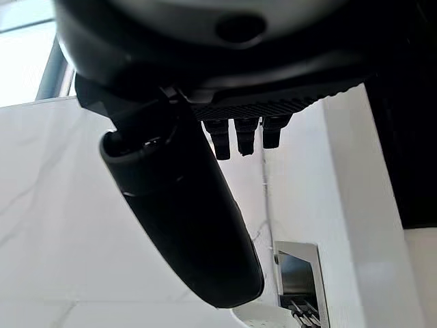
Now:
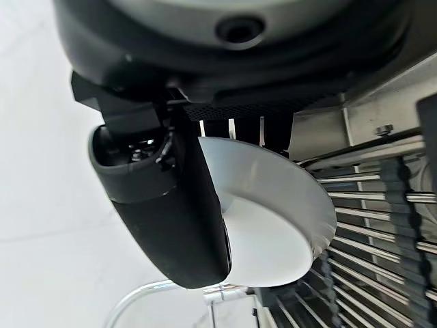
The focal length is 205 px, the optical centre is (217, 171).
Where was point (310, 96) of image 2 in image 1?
on the gripper
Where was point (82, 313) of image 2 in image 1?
out of view
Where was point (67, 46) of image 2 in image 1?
on the gripper
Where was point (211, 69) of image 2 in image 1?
on the gripper
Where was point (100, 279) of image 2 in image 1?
out of view
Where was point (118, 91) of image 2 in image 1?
on the gripper
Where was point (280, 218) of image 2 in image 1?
out of view
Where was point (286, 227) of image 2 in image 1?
out of view
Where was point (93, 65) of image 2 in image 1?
on the gripper
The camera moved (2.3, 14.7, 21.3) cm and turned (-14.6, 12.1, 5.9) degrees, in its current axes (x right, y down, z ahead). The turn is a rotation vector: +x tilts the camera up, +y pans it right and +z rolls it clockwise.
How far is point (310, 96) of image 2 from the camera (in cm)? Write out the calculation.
Match in image 1: it moves with the camera, so can't triangulate
Depth ~ 5.9 cm
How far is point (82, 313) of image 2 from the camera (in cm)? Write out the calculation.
Match in image 1: out of view, so can't triangulate
Depth ~ 44.5 cm
